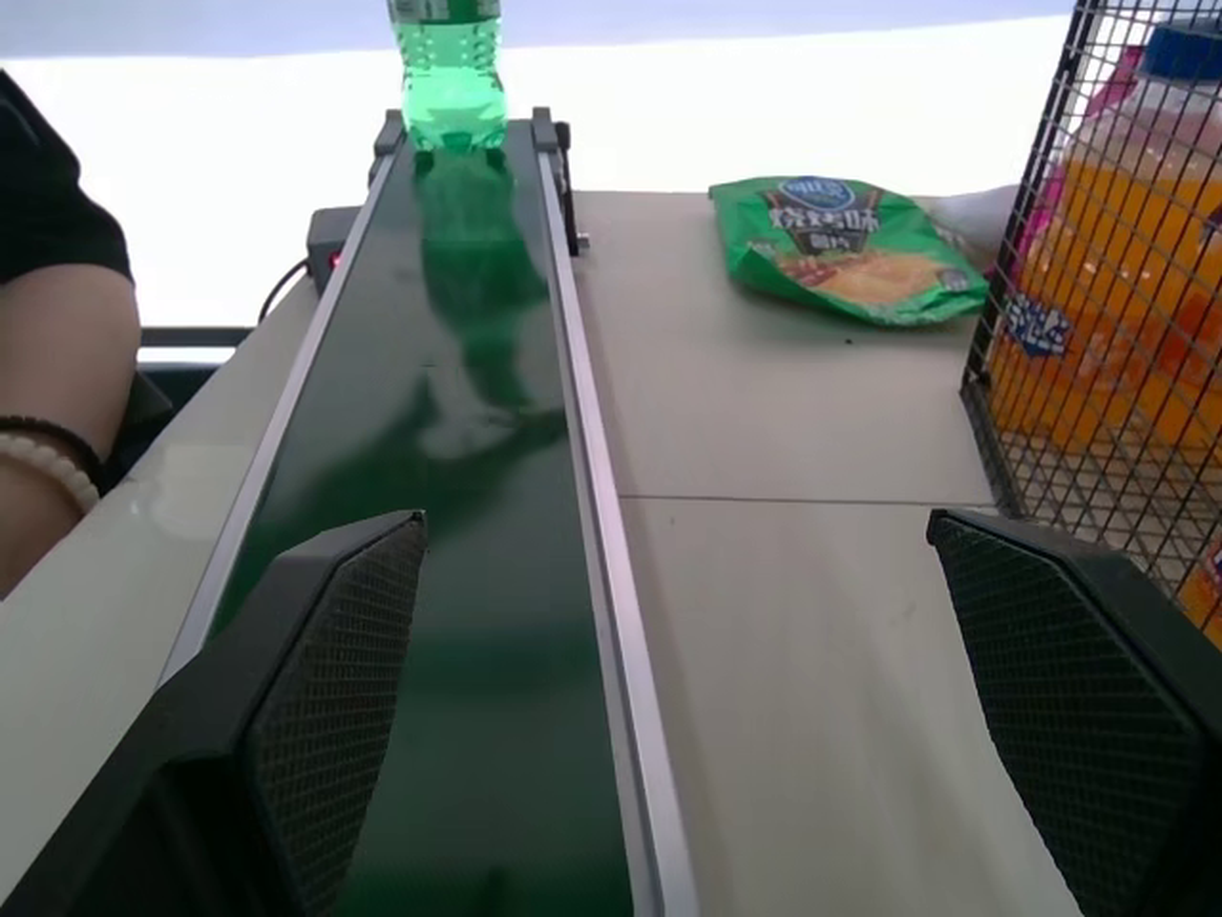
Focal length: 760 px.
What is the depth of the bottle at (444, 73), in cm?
44.4
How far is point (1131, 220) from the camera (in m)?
0.246
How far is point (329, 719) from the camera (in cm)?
7.1
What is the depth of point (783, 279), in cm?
40.3
